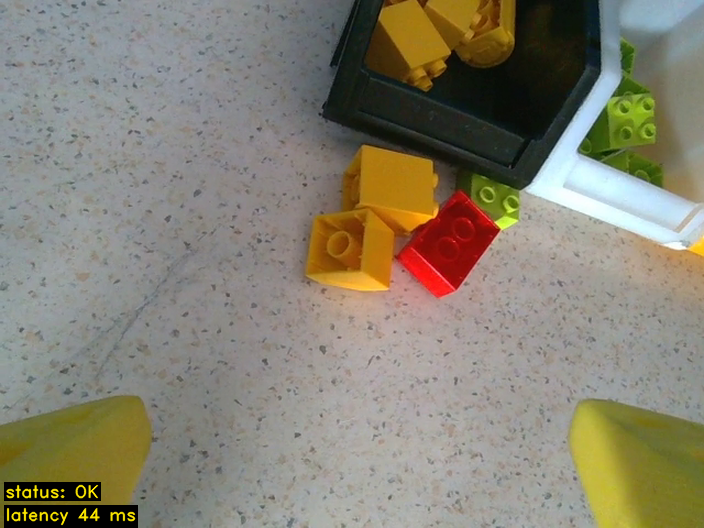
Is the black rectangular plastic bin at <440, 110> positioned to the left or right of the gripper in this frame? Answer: right
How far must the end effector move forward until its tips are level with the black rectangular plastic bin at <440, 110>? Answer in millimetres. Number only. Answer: 159
